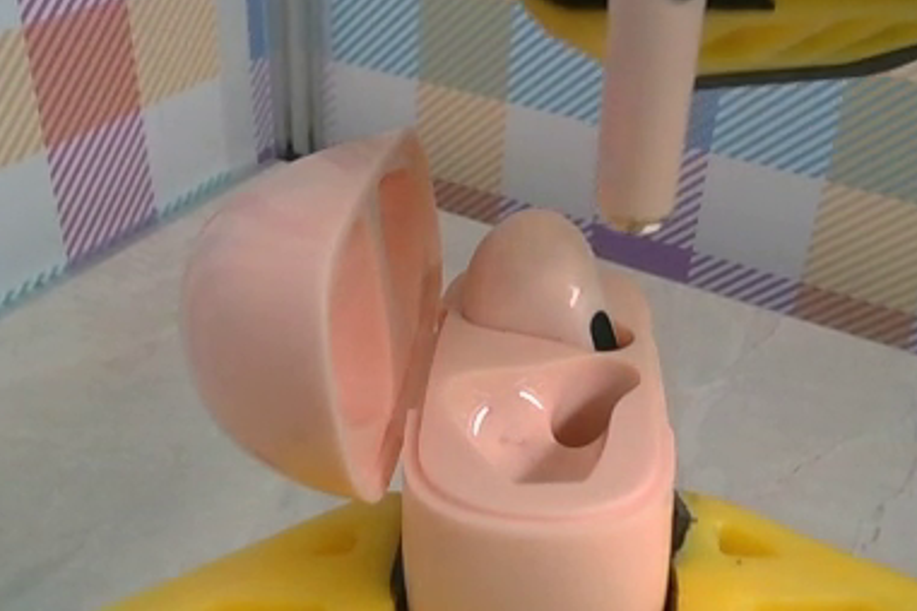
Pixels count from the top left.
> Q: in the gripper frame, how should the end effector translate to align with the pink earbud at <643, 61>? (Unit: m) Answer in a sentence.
In the wrist camera view, aligning the jaws with the pink earbud at <643, 61> takes a move of 0.007 m to the right and 0.053 m up.
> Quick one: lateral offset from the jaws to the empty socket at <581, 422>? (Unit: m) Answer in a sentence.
The horizontal offset in the image from the tool tip to the empty socket at <581, 422> is 0.004 m to the right.
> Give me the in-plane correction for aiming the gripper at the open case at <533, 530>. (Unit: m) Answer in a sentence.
To center the open case at <533, 530> on the tool axis, the gripper moves 0.001 m to the left and 0.023 m up.
